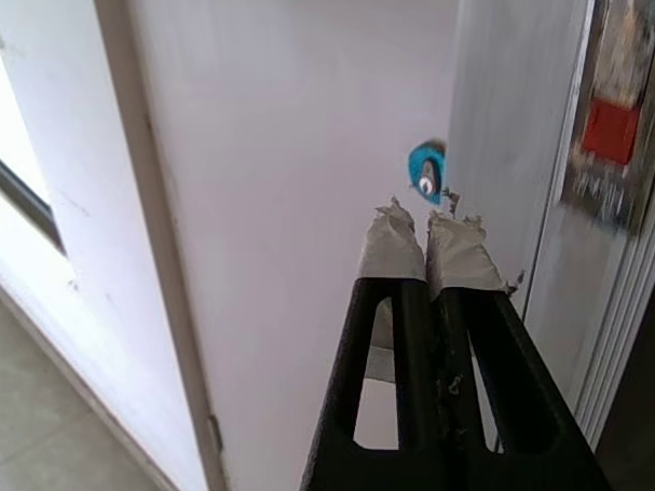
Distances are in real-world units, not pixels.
the spot at (86,191) to the spot at (249,359) straight line	33.5cm
greater camera distance (the spot at (317,278), the spot at (240,256))	the spot at (240,256)
the spot at (264,247) camera range	75.1cm
measured distance the spot at (317,278) to the spot at (295,16)	26.0cm
the spot at (162,167) compared to the spot at (86,191), nearer	the spot at (162,167)
the spot at (249,359) z-depth	92.1cm
the spot at (295,16) camera range	55.3cm
